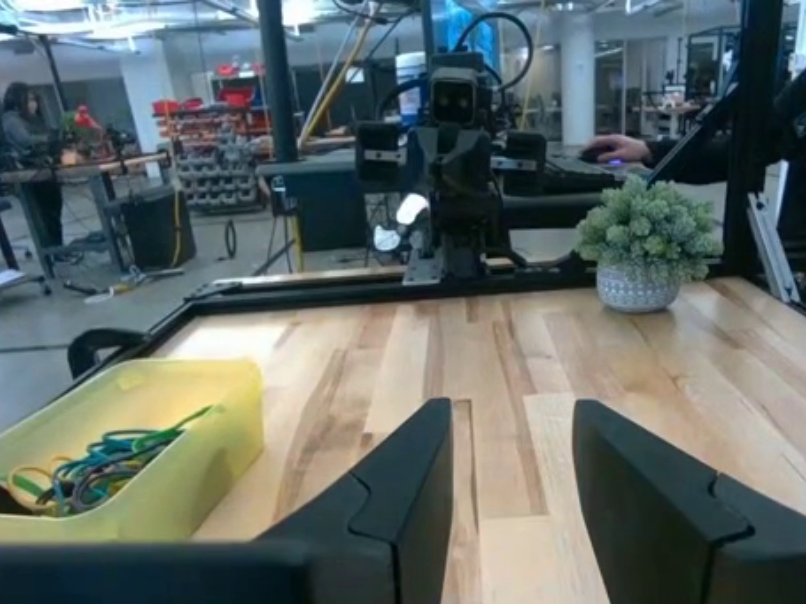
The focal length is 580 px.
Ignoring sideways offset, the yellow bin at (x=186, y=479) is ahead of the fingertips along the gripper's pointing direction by 0.150 meters.
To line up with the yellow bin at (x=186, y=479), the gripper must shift left.
